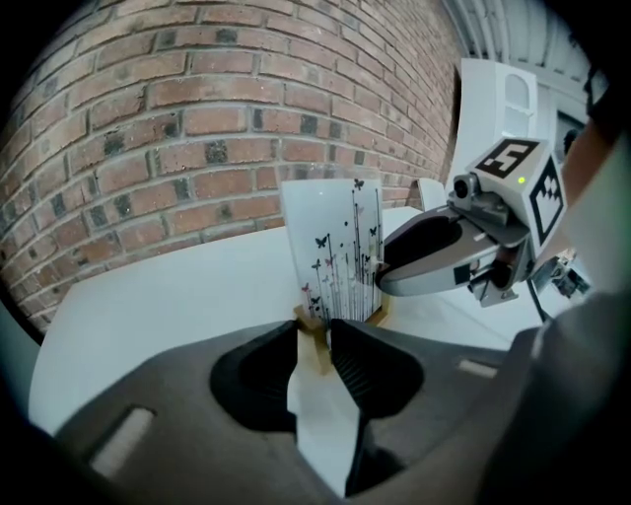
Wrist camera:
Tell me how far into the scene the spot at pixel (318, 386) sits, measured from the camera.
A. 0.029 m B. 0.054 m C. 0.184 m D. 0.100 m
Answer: D
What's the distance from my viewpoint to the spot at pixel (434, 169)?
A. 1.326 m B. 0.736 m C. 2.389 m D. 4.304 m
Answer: B
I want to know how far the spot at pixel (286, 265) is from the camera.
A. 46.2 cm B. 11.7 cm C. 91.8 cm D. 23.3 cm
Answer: D
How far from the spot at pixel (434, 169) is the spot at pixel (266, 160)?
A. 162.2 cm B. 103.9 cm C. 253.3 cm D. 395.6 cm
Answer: B
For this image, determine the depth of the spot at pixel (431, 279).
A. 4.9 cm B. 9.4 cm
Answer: B
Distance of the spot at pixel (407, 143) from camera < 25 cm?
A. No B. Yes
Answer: A
